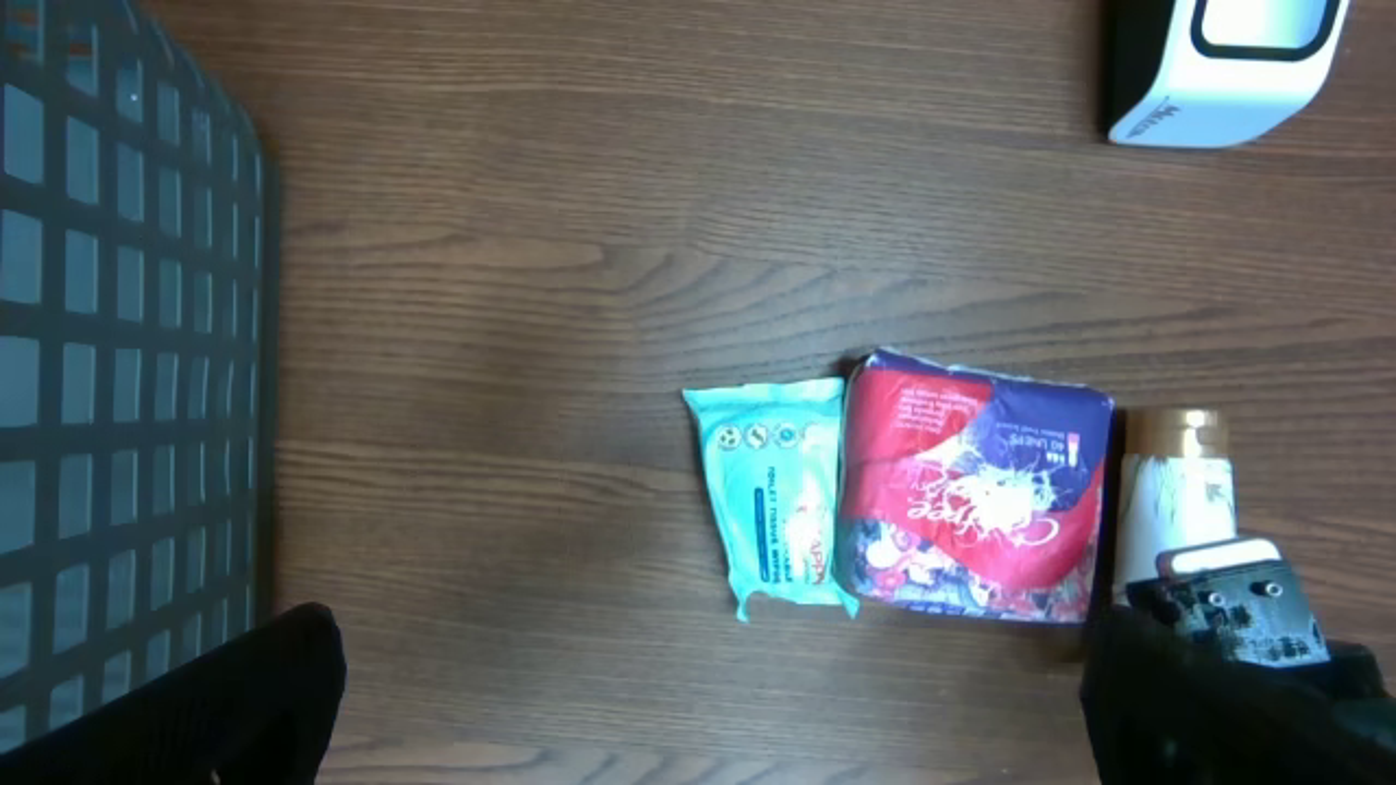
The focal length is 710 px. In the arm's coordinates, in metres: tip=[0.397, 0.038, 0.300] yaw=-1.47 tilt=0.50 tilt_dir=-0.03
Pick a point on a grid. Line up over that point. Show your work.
Grid: at (134, 206)
Going straight down, the gripper lands at: (663, 475)
Error right in the image ≈ -0.196 m
Error up in the image ≈ 0.108 m
Image right, in the arm's axes = (cos(yaw), sin(yaw)) = (cos(-1.47), sin(-1.47)) = (0.101, -0.995)
Image up, in the arm's axes = (-sin(yaw), cos(yaw)) = (0.995, 0.101)
Move = error right · image right + error up · image up = -0.196 · (0.101, -0.995) + 0.108 · (0.995, 0.101) = (0.088, 0.206) m
Target = tip + move = (0.397, 0.038) + (0.088, 0.206) = (0.485, 0.244) m
Distance to move = √(0.088² + 0.206²) = 0.224 m
Already lined up (within 0.02 m)? 0.224 ≥ 0.02, so no
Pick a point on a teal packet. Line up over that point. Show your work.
Teal packet: at (768, 424)
Going straight down, the gripper lands at: (663, 475)
Error right in the image ≈ 0.055 m
Error up in the image ≈ 0.030 m
Image right, in the arm's axes = (cos(yaw), sin(yaw)) = (cos(-1.47), sin(-1.47)) = (0.101, -0.995)
Image up, in the arm's axes = (-sin(yaw), cos(yaw)) = (0.995, 0.101)
Move = error right · image right + error up · image up = 0.055 · (0.101, -0.995) + 0.030 · (0.995, 0.101) = (0.035, -0.052) m
Target = tip + move = (0.397, 0.038) + (0.035, -0.052) = (0.432, -0.014) m
Distance to move = √(0.035² + (-0.052)²) = 0.063 m
Already lined up (within 0.02 m)? 0.063 ≥ 0.02, so no
